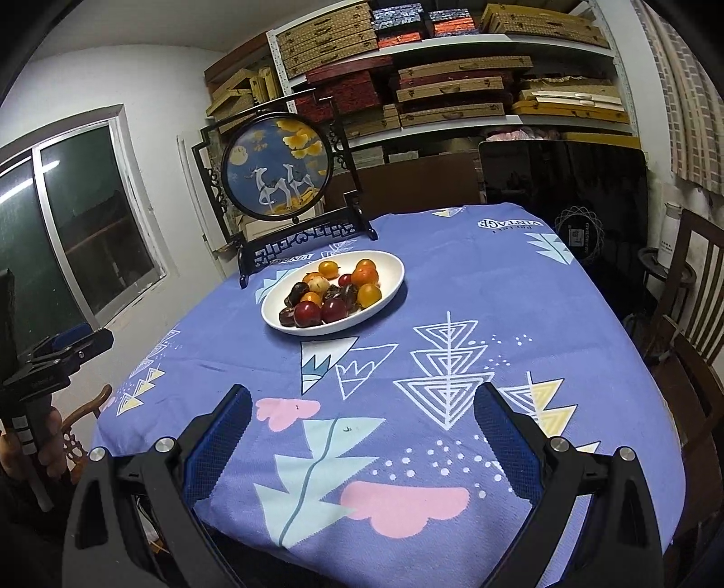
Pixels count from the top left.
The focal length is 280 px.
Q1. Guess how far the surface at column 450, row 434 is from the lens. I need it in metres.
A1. Maybe 0.222 metres.

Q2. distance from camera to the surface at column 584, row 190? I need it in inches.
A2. Around 37.2 inches.

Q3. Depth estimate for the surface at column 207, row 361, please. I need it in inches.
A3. The surface at column 207, row 361 sits about 16.9 inches away.

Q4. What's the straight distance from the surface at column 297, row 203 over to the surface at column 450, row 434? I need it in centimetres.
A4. Approximately 68.5 centimetres.

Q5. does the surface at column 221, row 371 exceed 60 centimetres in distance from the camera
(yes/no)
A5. No.

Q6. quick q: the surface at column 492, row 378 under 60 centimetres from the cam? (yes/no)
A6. Yes.

